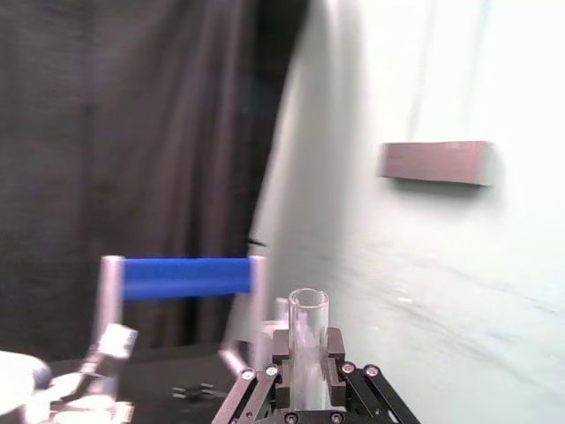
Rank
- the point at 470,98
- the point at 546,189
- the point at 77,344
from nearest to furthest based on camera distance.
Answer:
the point at 546,189, the point at 470,98, the point at 77,344

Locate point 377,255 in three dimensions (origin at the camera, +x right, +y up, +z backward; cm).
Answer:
(27.0, -11.3, -102.5)

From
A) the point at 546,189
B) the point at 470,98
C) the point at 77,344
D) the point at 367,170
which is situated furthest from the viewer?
the point at 77,344

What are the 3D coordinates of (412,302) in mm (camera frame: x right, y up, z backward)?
(327, -219, -892)

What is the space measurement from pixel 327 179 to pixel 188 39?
0.69m

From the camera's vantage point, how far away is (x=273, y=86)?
3.946 feet

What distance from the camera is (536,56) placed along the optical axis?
0.65 metres

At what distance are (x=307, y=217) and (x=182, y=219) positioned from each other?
1.642 ft

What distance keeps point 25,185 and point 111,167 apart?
0.834 feet

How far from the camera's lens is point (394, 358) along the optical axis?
93.6cm

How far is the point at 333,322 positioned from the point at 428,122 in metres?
0.72

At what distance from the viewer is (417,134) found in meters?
0.91

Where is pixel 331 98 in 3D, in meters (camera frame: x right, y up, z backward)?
(0.172, 0.449, -1.309)

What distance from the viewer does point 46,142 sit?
1076 mm

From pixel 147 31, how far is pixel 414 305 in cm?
117.7

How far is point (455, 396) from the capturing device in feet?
2.48

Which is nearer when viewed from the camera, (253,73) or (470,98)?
(470,98)

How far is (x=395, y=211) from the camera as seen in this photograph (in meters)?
0.97

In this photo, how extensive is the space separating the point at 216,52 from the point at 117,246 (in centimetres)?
74.1

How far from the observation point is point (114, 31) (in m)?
1.10

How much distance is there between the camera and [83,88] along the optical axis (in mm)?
1091

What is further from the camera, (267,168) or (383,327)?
(267,168)

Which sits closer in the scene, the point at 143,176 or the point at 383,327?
the point at 383,327
